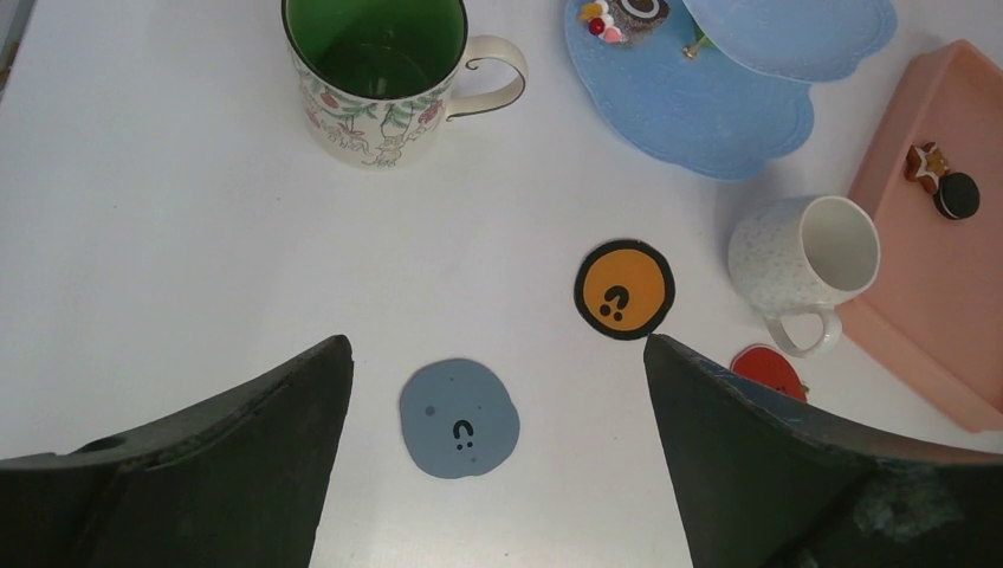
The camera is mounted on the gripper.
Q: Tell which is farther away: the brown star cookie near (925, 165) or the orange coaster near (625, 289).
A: The brown star cookie
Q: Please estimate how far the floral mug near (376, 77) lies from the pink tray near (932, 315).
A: 55.1 cm
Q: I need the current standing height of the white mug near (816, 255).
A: 8.5 cm
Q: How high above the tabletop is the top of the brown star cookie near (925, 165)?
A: 2.8 cm
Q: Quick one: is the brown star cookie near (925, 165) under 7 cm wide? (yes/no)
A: Yes
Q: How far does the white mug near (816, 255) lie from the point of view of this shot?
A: 41.9 cm
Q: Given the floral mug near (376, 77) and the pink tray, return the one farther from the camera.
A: The pink tray
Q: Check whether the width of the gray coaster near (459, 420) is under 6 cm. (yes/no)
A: No
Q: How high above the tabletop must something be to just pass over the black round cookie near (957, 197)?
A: 2.9 cm
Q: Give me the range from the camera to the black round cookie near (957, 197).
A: 49.4 cm
